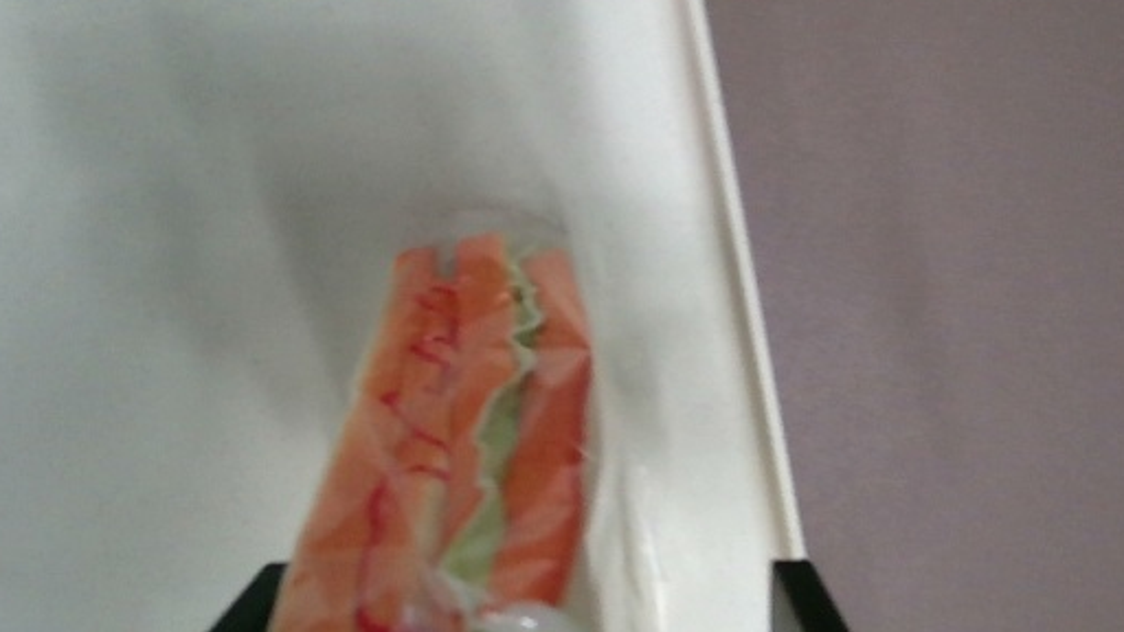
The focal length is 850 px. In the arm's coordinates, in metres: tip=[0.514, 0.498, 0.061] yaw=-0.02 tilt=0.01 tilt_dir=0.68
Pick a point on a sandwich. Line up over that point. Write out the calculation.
Sandwich: pixel (470, 459)
Going straight down, the gripper lands at: (547, 574)
Gap right in the picture ≈ -0.011 m
Gap up in the picture ≈ 0.027 m
Picture right, in the arm's axes = (cos(yaw), sin(yaw)) = (cos(-0.02), sin(-0.02)) = (1.000, -0.020)
Picture up, in the arm's axes = (-sin(yaw), cos(yaw)) = (0.020, 1.000)
Move = gap right · picture right + gap up · picture up = -0.011 · (1.000, -0.020) + 0.027 · (0.020, 1.000) = (-0.010, 0.027) m
Target = tip + move = (0.514, 0.498) + (-0.010, 0.027) = (0.504, 0.525) m
Distance to move = √((-0.010)² + 0.027²) = 0.029 m
Already lined up (within 0.02 m)? 0.029 ≥ 0.02, so no
